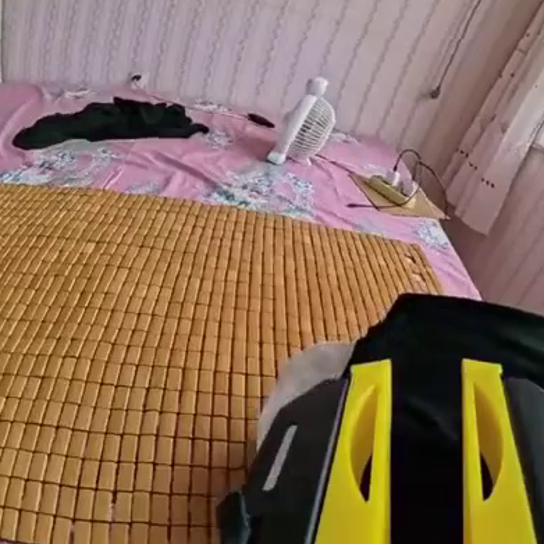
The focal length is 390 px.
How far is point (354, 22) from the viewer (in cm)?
176.2

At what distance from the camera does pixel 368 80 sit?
191.9 centimetres

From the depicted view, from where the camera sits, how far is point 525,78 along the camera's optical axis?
1535 millimetres

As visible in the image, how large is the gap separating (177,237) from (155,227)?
67 millimetres

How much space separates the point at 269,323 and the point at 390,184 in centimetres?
90.8

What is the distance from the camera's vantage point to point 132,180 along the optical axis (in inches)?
45.44

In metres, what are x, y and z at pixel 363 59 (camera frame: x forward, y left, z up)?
(1.859, -0.373, 1.091)

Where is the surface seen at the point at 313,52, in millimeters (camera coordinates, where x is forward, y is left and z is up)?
(1865, -125, 1095)

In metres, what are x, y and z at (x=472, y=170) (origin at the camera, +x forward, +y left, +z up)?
(1.855, -0.992, 0.577)

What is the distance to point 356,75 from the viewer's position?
1.913 metres

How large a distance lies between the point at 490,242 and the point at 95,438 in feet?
6.420

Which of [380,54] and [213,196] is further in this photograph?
[380,54]

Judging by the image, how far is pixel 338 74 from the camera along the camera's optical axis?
1918 millimetres

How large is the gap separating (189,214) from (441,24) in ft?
5.305

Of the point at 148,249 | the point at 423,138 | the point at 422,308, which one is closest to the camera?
the point at 422,308

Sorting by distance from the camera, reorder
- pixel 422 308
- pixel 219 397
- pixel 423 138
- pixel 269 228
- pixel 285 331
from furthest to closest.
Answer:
pixel 423 138
pixel 269 228
pixel 285 331
pixel 219 397
pixel 422 308

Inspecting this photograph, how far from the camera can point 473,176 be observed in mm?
1842

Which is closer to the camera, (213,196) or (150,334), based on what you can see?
(150,334)

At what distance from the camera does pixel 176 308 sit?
2.502ft

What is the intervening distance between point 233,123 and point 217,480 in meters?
1.523

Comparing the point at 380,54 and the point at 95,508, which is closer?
the point at 95,508

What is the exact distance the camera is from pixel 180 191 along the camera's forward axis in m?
1.147

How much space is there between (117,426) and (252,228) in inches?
24.46
